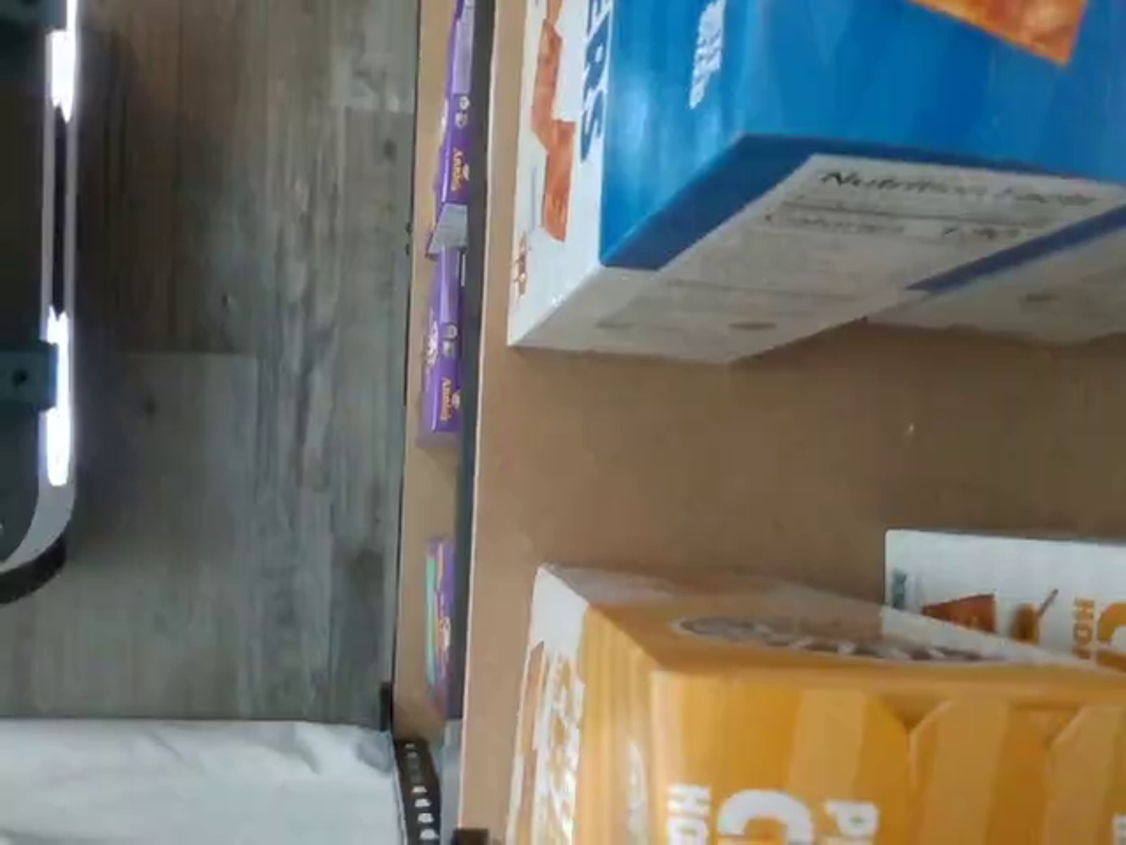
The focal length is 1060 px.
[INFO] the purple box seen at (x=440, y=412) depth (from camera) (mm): 779
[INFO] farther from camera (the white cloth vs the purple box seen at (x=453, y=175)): white cloth
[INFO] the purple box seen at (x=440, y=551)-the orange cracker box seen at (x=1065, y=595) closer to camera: orange cracker box
